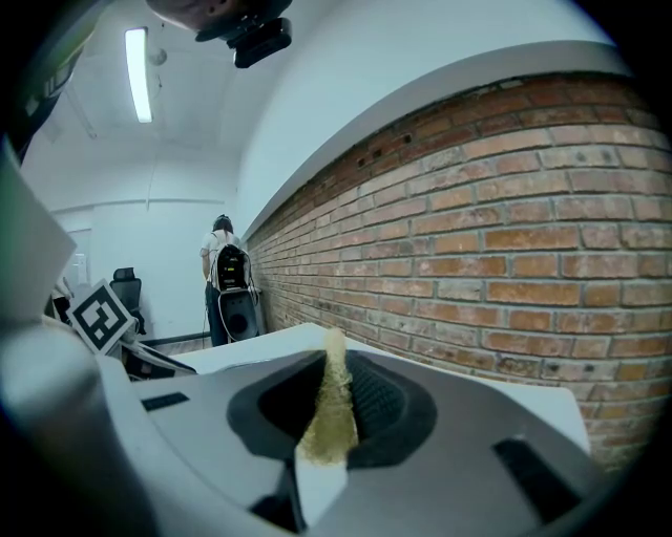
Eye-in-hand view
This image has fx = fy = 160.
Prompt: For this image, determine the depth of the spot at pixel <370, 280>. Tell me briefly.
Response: In camera coordinates, the spot at pixel <370, 280> has a depth of 54.6 centimetres.

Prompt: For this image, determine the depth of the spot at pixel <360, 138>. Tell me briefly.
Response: In camera coordinates, the spot at pixel <360, 138> has a depth of 45.7 centimetres.

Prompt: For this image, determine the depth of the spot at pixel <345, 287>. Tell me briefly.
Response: In camera coordinates, the spot at pixel <345, 287> has a depth of 63.9 centimetres.

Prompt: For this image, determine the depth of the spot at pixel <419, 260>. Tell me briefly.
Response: In camera coordinates, the spot at pixel <419, 260> has a depth of 41.1 centimetres.

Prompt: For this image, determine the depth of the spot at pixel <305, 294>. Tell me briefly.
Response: In camera coordinates, the spot at pixel <305, 294> has a depth of 90.3 centimetres.

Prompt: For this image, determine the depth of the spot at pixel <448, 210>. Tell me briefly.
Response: In camera coordinates, the spot at pixel <448, 210> has a depth of 33.9 centimetres.

